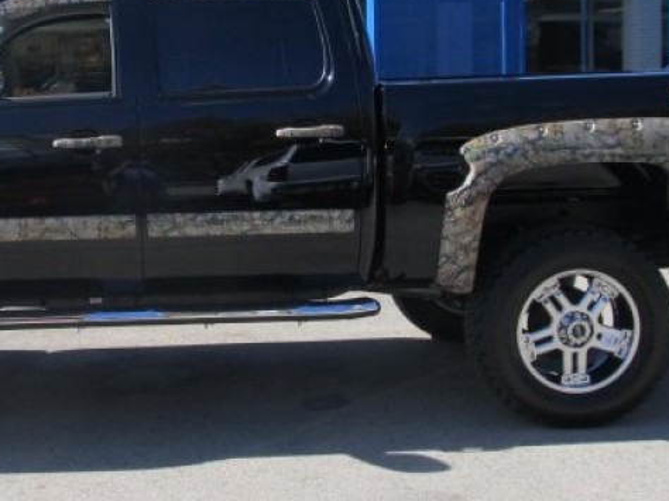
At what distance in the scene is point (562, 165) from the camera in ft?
17.1

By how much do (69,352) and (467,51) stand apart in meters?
9.88

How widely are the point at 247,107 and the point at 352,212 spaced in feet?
2.17

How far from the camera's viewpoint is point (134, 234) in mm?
4841

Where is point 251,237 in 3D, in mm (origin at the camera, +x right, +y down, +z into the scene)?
(-367, -56, 4937)

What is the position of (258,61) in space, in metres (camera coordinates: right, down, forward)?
(-0.34, -0.86, 5.00)

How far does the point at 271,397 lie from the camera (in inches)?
229

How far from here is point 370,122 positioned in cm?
499

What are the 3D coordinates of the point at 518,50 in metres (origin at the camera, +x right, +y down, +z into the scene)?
(2.48, -2.72, 15.31)

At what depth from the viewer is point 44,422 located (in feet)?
17.5

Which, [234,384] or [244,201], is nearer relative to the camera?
[244,201]

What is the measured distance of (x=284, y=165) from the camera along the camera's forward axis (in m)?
4.92

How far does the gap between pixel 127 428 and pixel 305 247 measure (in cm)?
124

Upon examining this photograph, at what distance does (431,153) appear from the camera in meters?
5.05

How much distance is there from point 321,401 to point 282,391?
0.88 ft

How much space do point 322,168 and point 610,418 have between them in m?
1.77

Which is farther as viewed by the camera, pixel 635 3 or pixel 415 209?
pixel 635 3

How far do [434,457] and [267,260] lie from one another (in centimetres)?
111

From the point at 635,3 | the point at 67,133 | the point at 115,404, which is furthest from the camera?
the point at 635,3

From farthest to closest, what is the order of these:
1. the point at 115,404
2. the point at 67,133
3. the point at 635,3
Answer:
the point at 635,3
the point at 115,404
the point at 67,133

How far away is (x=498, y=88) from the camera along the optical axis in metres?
5.09

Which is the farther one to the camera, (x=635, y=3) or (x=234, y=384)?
(x=635, y=3)

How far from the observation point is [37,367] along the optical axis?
251 inches
